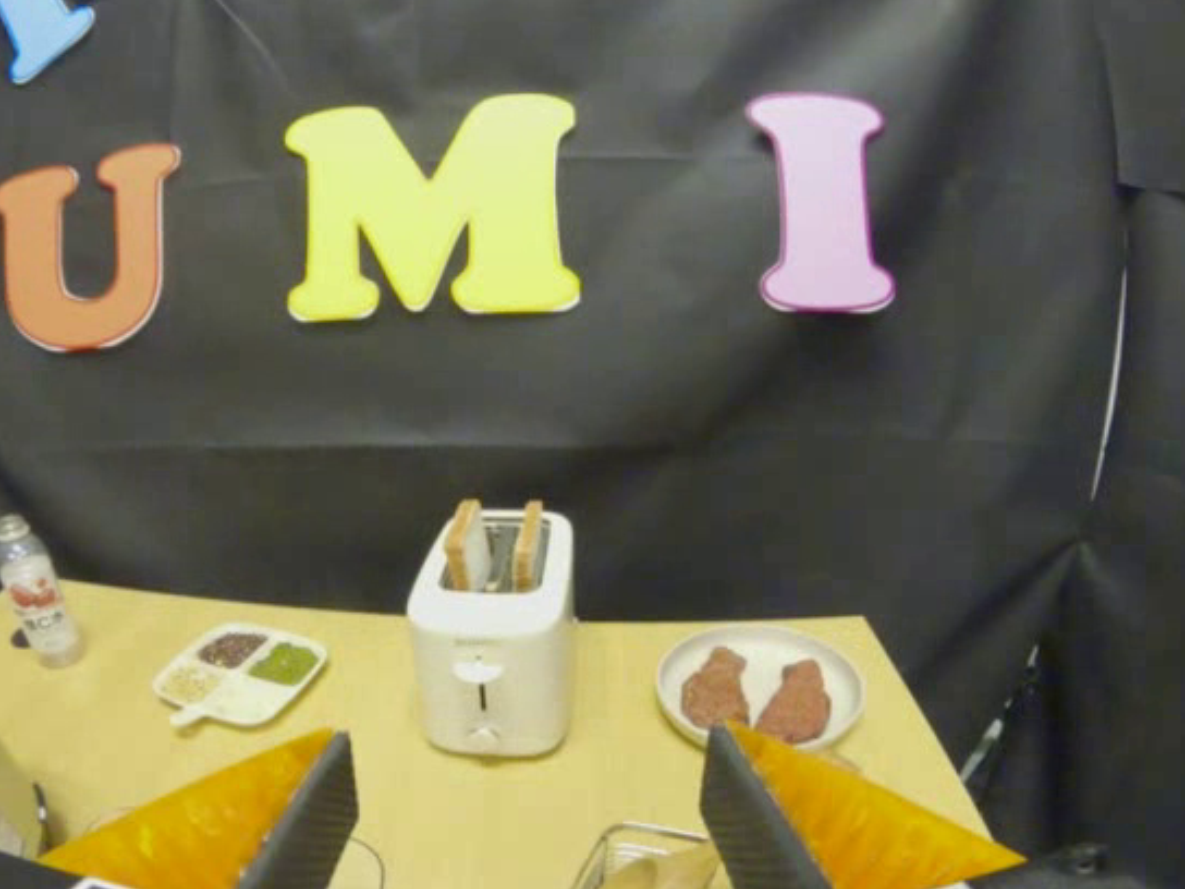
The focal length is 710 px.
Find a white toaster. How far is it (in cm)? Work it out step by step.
Pixel: (493, 635)
Edges: (413, 637), (572, 633)
Size in the image = sqrt((572 - 413)^2 + (637 - 633)^2) = 159 px
Real size: about 12.1 cm
Depth = focal length * real size / size in the image = 710 * 12.1 / 159 = 54.0 cm
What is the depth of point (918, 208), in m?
0.696
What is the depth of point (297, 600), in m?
0.899
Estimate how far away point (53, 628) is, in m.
0.630
